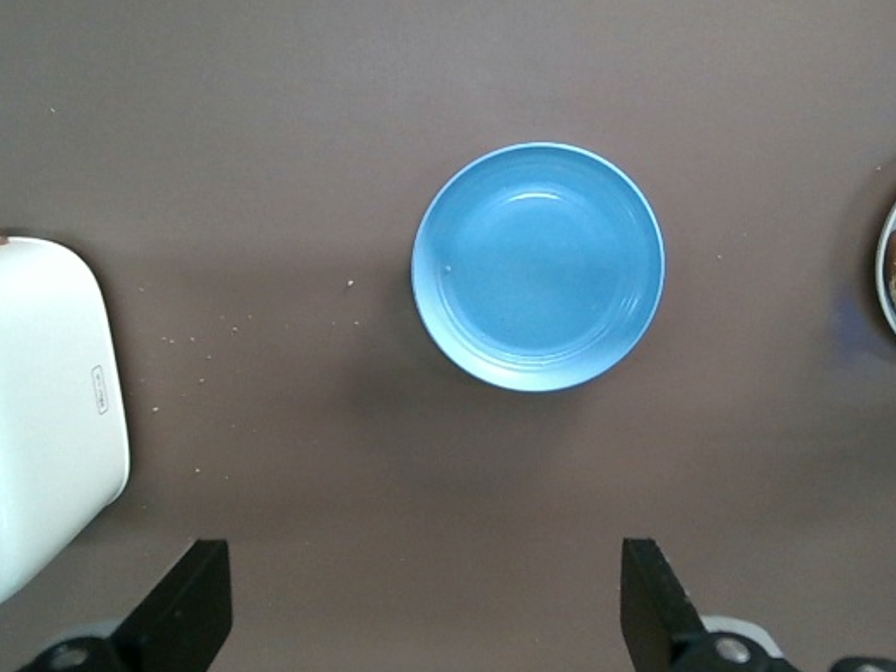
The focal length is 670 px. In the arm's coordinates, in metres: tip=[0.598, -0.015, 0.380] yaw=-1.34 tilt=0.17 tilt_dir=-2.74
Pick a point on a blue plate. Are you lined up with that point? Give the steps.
Blue plate: at (538, 261)
Where the gripper would land: (442, 262)
Gap right in the image ≈ 0.077 m
Gap up in the image ≈ -0.003 m
Image right, in the arm's axes = (cos(yaw), sin(yaw)) = (cos(-1.34), sin(-1.34)) = (0.229, -0.973)
Image up, in the arm's axes = (-sin(yaw), cos(yaw)) = (0.973, 0.229)
Move = gap right × image right + gap up × image up = 0.077 × (0.229, -0.973) + (-0.003) × (0.973, 0.229) = (0.015, -0.076) m
Target = tip + move = (0.598, -0.015) + (0.015, -0.076) = (0.613, -0.091) m
Length of the move = √(0.015² + (-0.076)²) = 0.077 m
Lined up (within 0.02 m)? 0.077 ≥ 0.02, so no
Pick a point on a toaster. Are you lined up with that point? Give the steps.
Toaster: at (16, 371)
Where the gripper would land: (442, 262)
Gap right in the image ≈ -0.268 m
Gap up in the image ≈ -0.038 m
Image right, in the arm's axes = (cos(yaw), sin(yaw)) = (cos(-1.34), sin(-1.34)) = (0.229, -0.973)
Image up, in the arm's axes = (-sin(yaw), cos(yaw)) = (0.973, 0.229)
Move = gap right × image right + gap up × image up = -0.268 × (0.229, -0.973) + (-0.038) × (0.973, 0.229) = (-0.098, 0.252) m
Target = tip + move = (0.598, -0.015) + (-0.098, 0.252) = (0.500, 0.237) m
Length of the move = √((-0.098)² + 0.252²) = 0.270 m
Lined up (within 0.02 m)? 0.270 ≥ 0.02, so no
